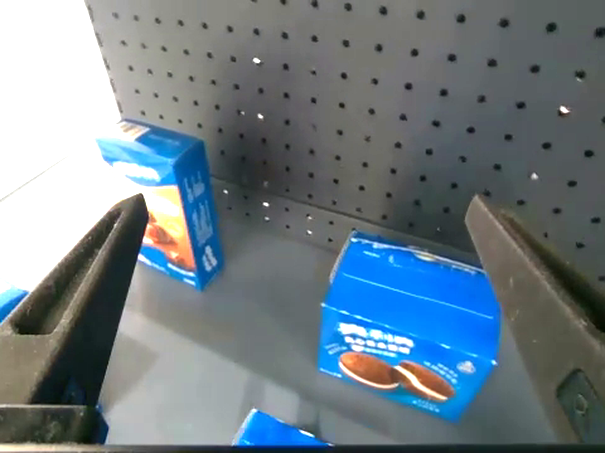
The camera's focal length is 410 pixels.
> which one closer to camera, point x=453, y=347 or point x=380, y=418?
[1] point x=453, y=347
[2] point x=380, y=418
[1] point x=453, y=347
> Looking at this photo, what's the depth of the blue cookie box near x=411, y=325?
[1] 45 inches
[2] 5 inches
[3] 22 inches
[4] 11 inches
[4] 11 inches
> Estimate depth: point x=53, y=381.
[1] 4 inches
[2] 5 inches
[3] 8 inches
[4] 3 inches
[4] 3 inches
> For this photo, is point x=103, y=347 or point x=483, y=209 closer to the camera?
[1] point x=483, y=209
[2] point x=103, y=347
[2] point x=103, y=347
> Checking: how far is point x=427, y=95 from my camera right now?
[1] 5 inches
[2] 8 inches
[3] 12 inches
[3] 12 inches
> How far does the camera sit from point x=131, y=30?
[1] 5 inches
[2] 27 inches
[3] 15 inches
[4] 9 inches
[3] 15 inches
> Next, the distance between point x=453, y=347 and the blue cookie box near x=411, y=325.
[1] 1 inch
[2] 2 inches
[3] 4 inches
[1] 1 inch
